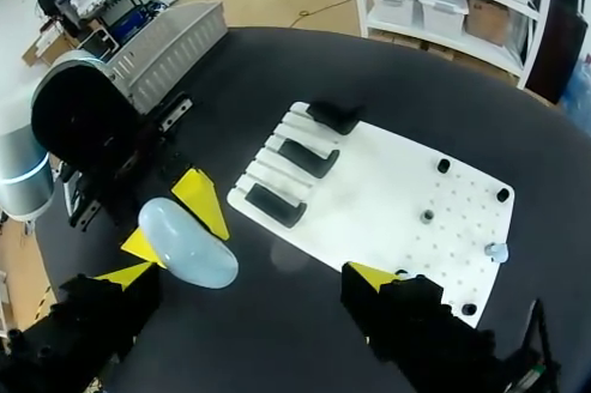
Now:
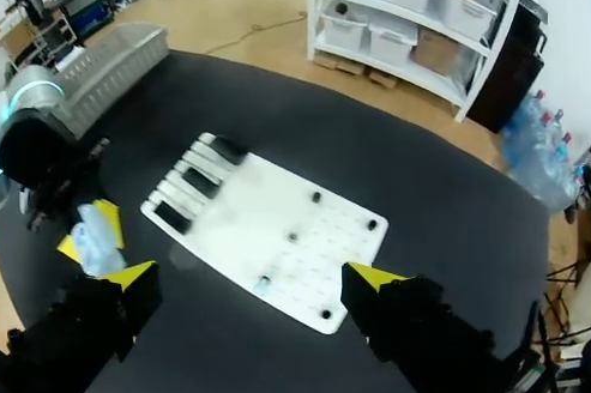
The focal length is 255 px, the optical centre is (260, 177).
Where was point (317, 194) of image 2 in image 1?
[444, 162]
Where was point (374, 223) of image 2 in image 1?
[505, 192]
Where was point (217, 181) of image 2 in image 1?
[325, 155]
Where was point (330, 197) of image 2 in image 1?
[456, 164]
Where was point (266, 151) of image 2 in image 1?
[374, 117]
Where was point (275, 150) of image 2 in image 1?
[382, 115]
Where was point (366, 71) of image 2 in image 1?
[423, 46]
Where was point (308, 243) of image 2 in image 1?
[443, 223]
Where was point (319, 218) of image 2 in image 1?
[449, 191]
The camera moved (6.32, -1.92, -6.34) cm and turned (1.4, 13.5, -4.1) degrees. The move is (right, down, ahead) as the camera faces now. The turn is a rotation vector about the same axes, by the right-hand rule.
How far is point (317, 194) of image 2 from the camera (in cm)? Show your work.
Same point in image 1: (444, 162)
Lens distortion: too large to triangulate
Estimated depth ≈ 30.6 cm
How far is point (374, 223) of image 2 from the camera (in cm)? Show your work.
Same point in image 1: (505, 192)
Lens distortion: too large to triangulate
Estimated depth ≈ 28.0 cm
